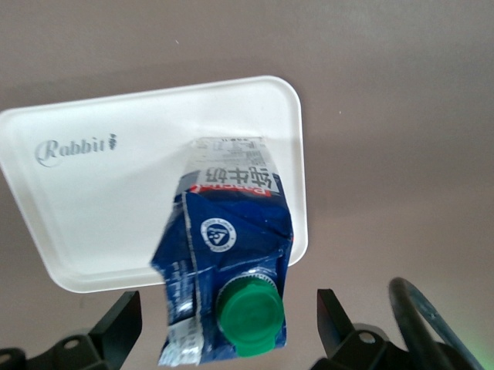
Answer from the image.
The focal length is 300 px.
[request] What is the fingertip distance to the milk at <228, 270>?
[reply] About 3.6 cm
